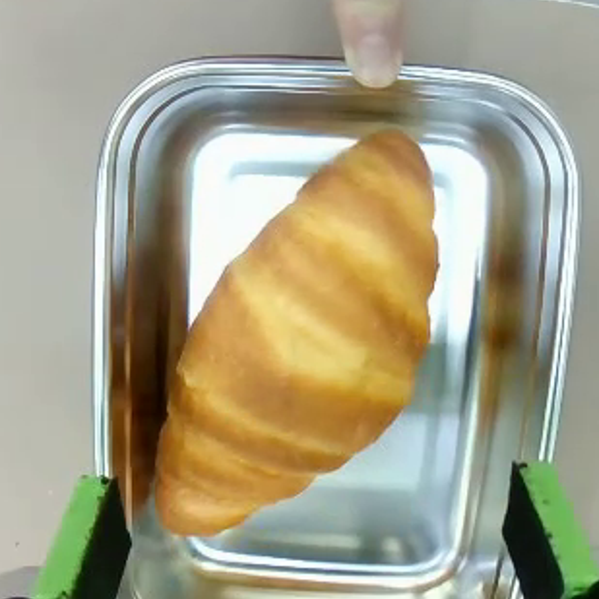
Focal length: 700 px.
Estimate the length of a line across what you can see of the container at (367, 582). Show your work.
Actual span ~ 12.8 cm
Edges: (95, 361), (558, 388)
Apparent span = sqrt((558 - 95)**2 + (388 - 361)**2) = 464 px
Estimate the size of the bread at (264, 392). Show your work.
Actual span ~ 12.6 cm
Edges: (157, 508), (433, 212)
Apparent span = sqrt((433 - 157)**2 + (508 - 212)**2) = 405 px
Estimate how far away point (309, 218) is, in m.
0.196
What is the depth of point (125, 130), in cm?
17.8
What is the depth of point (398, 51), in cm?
16.5
